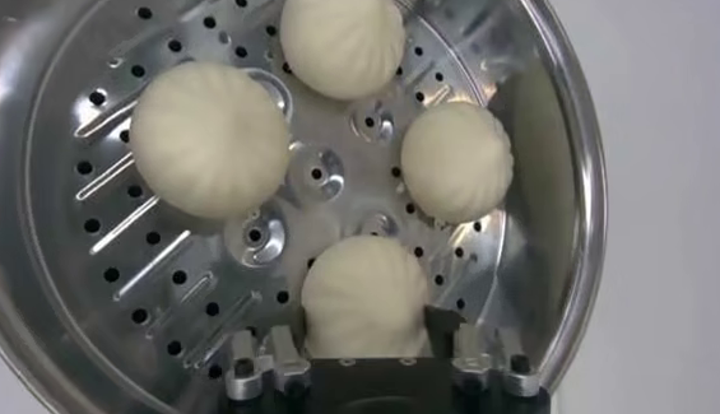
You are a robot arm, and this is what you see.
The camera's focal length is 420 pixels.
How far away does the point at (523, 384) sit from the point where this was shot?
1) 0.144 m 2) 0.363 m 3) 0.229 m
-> 1
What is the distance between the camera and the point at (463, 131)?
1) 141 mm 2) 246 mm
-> 2
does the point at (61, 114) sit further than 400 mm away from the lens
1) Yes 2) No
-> 2
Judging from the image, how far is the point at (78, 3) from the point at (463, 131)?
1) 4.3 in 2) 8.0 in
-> 2
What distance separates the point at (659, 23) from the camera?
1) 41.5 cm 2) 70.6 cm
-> 1
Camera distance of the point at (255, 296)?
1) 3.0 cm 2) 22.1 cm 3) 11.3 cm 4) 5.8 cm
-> 2
